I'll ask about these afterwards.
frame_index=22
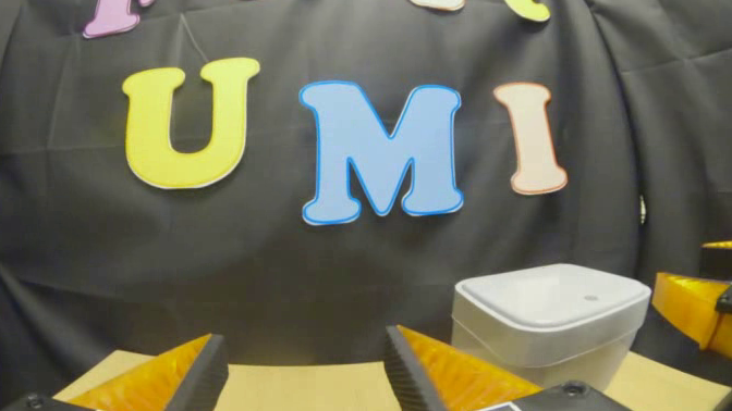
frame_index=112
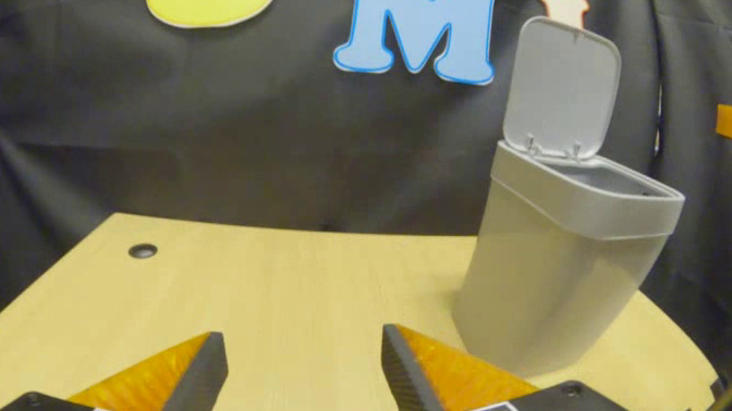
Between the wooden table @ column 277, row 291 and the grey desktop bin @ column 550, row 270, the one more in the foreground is the grey desktop bin.
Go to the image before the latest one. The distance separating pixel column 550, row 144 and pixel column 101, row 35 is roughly 111.2 centimeters.
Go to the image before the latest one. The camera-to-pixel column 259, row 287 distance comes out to 66.8 centimeters.
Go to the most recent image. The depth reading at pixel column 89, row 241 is 50.7 centimeters.
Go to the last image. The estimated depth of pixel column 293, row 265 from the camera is 58.3 centimeters.
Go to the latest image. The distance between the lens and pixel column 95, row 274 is 42.7 centimeters.
